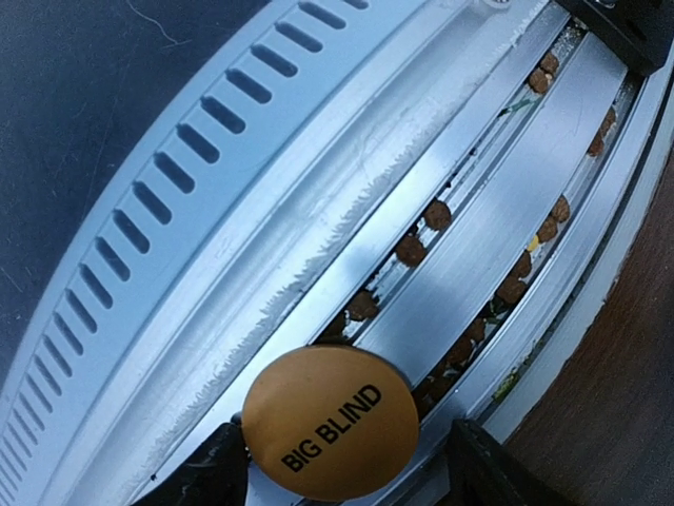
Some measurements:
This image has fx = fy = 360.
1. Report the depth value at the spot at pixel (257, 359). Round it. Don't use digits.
Nine centimetres.
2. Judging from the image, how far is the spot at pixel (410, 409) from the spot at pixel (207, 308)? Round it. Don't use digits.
Six centimetres.
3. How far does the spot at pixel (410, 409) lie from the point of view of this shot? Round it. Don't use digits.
Nine centimetres.
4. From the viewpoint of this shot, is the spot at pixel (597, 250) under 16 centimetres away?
Yep.
